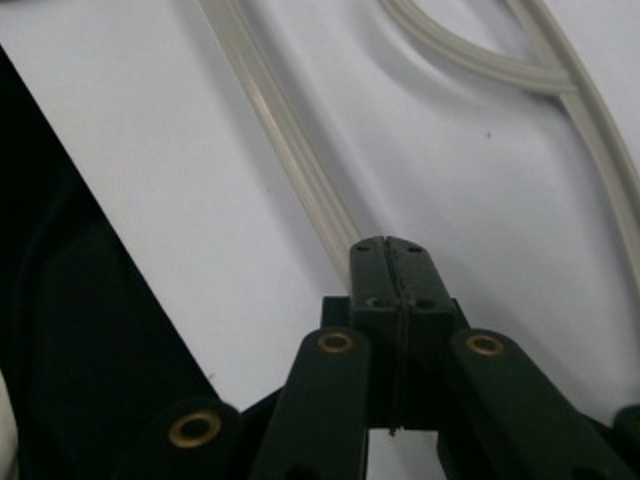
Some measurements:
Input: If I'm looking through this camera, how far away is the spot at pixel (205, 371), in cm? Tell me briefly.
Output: About 13.7 cm from the camera.
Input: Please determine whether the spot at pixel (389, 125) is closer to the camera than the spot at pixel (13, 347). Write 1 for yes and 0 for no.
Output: 1
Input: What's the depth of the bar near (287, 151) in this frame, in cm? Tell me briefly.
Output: Around 15.3 cm.
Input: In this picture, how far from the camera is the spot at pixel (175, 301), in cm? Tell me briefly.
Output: Roughly 14.6 cm.
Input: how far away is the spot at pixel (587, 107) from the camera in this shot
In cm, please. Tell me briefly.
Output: That's 13.8 cm.
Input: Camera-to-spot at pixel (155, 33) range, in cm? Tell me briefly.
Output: Roughly 18.9 cm from the viewpoint.
